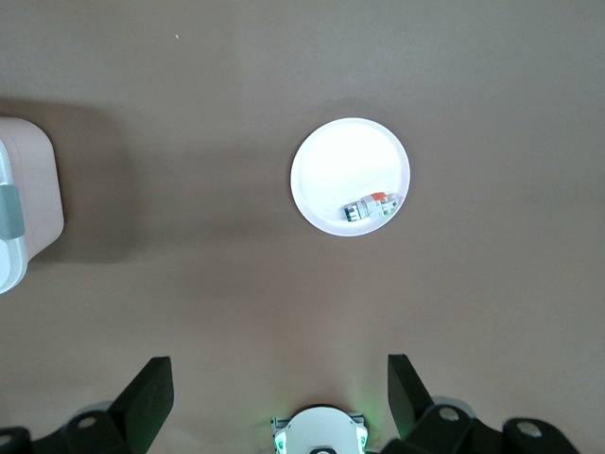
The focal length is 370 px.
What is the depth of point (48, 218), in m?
0.531
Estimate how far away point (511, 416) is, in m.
0.758
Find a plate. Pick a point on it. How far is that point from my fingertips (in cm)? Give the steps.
Where the fingertips would meet: pixel (280, 361), depth ≈ 16.4 cm
Plate: pixel (352, 160), depth ≈ 57.3 cm
Forward = object depth - fingertip depth = 57.3 - 16.4 = 40.9 cm
Right of the fingertips ≈ 8.5 cm
Down from the fingertips ≈ -16.6 cm
Total distance = √(forward² + right² + down²) = √(40.9² + 8.5² + (-16.6)²) = 45.0 cm
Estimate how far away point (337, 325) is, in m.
0.672
